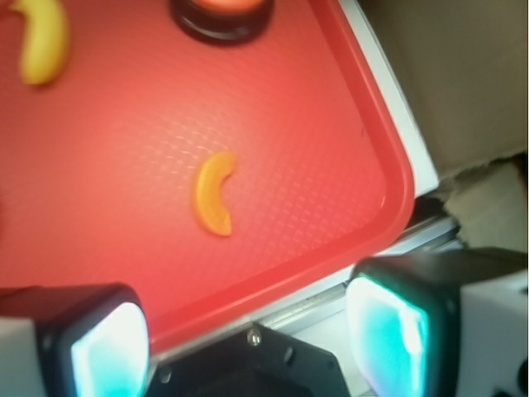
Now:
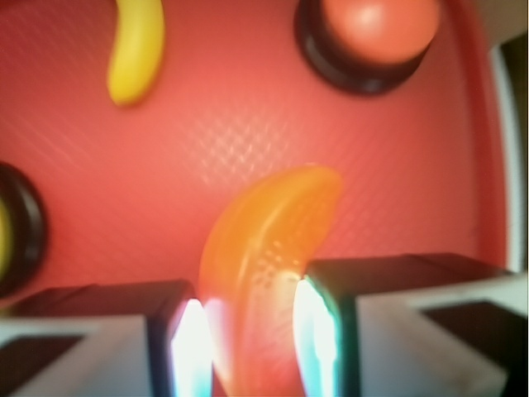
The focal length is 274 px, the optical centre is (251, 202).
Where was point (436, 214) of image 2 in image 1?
[323, 123]
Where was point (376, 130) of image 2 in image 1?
[255, 66]
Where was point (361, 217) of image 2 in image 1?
[260, 136]
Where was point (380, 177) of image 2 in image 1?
[267, 101]
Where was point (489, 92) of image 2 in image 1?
[340, 18]
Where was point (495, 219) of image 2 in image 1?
[375, 116]
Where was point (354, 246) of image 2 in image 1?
[260, 160]
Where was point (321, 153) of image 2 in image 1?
[213, 91]
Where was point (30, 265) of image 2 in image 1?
out of view
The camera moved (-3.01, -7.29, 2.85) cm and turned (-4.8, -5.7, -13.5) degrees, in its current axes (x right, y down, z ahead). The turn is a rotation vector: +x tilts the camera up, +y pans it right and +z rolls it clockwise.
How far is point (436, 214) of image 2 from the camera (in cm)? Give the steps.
Same point in image 1: (323, 123)
Lens distortion: too large to triangulate
Depth ≈ 18.0 cm
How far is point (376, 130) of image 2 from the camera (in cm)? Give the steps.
Same point in image 1: (255, 66)
Lens distortion: small
Corrected for the turn = (255, 66) rotated by (4.8, 5.7, 13.5) degrees = (319, 43)
Shift in y = 43 - 130 = -87 px
Pixels from centre = 43 - 202 = -159 px
Depth = (focal length × move down - pixels from centre × move ahead) / shift = (274 × (-7.29) - (-159) × 2.85) / (-87) = (-1997.46 - (-453.15)) / (-87) = -1544.31 / (-87) = 17.8 cm
